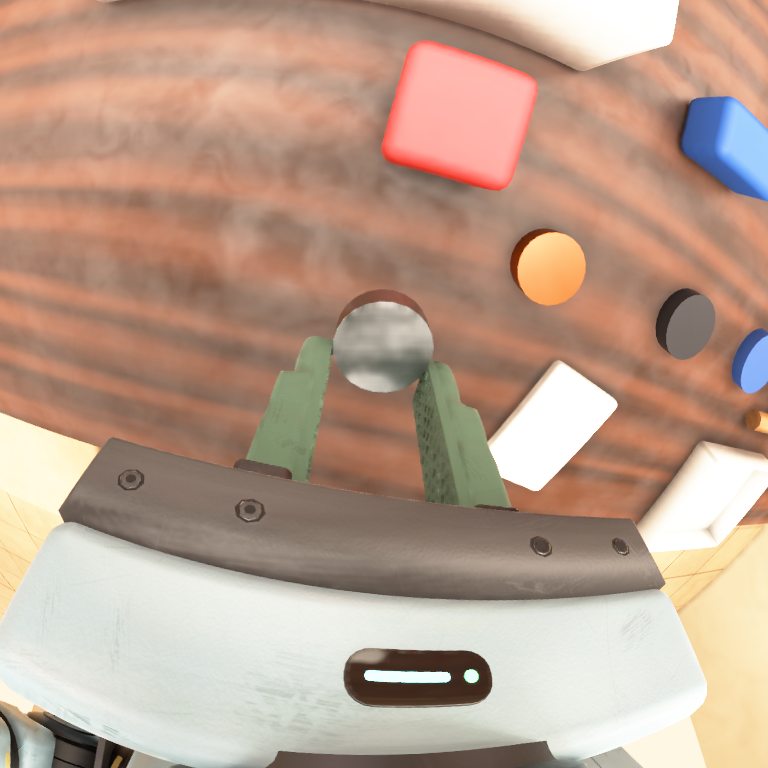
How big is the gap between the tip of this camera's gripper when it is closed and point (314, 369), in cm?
3.5

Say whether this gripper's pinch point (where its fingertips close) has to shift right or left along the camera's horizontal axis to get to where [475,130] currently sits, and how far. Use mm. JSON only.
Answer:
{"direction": "right", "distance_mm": 42}

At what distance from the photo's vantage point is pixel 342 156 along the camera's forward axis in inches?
7.36

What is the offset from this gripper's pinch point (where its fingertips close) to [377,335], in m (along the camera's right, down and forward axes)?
(0.001, -0.012, -0.015)

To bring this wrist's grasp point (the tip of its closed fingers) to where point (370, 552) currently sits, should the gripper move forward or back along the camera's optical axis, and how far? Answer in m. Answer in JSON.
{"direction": "back", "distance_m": 0.097}

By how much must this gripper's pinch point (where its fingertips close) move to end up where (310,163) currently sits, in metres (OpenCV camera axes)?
(-0.036, -0.114, 0.036)

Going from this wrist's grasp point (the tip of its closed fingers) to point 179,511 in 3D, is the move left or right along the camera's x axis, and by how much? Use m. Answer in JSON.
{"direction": "left", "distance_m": 0.027}

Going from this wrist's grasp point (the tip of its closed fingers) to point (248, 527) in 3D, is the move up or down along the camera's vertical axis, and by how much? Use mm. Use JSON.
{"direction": "down", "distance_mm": 26}

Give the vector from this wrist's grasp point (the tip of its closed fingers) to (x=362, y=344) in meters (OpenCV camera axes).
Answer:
(-0.004, -0.009, -0.013)

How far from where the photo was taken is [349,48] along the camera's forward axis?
155 mm

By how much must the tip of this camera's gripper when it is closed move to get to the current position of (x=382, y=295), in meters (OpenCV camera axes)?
(0.003, -0.026, -0.015)

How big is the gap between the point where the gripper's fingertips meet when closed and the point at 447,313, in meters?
0.100

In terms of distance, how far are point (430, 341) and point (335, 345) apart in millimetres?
34

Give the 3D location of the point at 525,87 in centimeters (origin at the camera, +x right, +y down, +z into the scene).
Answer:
(6.0, -12.6, 12.8)

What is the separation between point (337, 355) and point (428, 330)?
0.034 m

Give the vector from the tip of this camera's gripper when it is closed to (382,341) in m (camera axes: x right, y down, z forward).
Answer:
(0.003, -0.010, -0.014)

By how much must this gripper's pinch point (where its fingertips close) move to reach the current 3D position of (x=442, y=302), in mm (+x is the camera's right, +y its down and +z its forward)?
(39, -44, 79)

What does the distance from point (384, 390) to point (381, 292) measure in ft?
0.120

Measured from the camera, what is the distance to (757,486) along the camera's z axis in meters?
0.317

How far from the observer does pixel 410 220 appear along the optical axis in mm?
206
